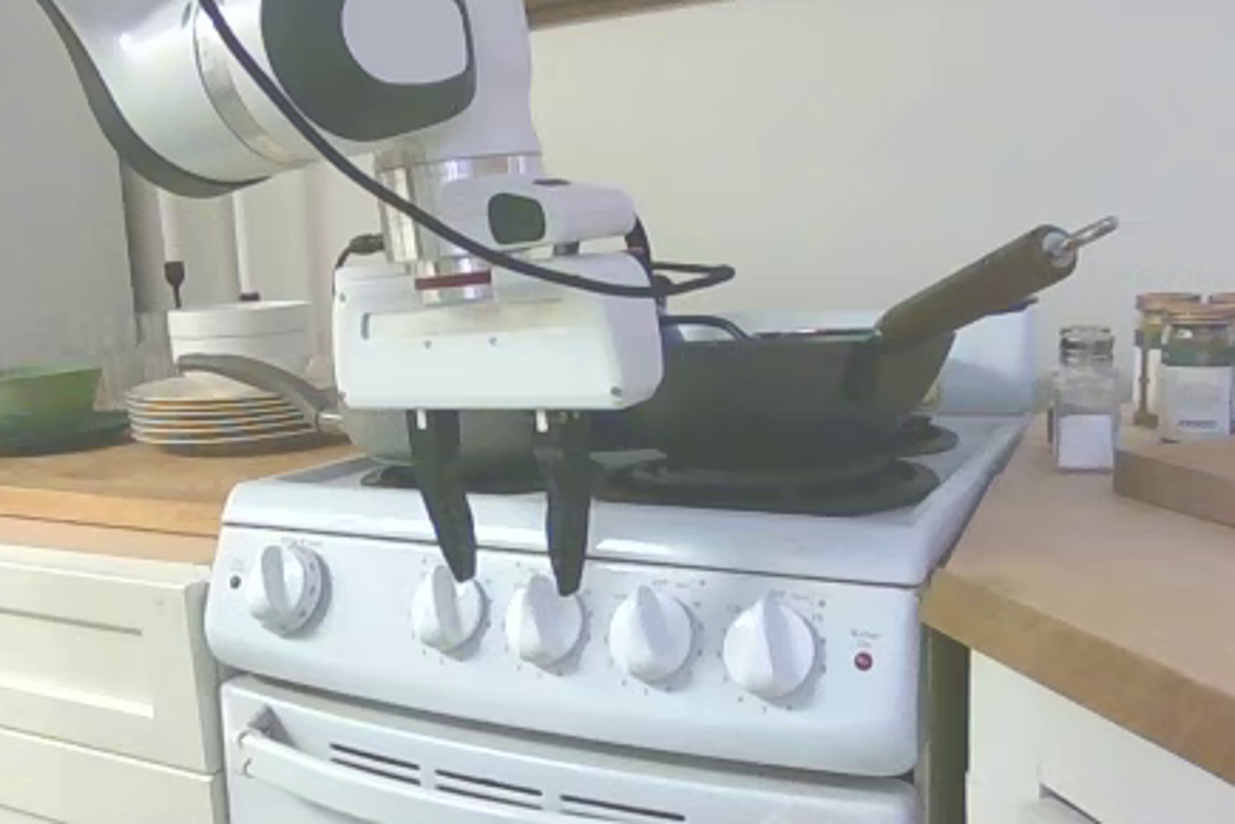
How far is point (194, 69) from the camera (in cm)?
48.1
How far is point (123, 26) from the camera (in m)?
0.513
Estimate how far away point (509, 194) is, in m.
0.528
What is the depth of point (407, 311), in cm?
60.0
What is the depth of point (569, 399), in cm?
54.4
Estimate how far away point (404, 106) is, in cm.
48.1
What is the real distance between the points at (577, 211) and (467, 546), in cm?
21.2
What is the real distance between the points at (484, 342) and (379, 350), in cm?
7.6
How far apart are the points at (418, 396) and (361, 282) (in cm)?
7.0
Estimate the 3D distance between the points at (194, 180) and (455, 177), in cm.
12.6
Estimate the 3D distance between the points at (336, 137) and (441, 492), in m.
0.215
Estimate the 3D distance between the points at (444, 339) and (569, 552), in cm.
12.7
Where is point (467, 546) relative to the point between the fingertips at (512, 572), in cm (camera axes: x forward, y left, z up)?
2.1, 2.7, 1.1
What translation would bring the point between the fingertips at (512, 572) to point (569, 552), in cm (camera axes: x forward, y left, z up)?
-3.3, -3.1, 1.5
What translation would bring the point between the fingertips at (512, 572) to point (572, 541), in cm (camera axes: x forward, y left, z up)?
-3.2, -3.2, 2.1
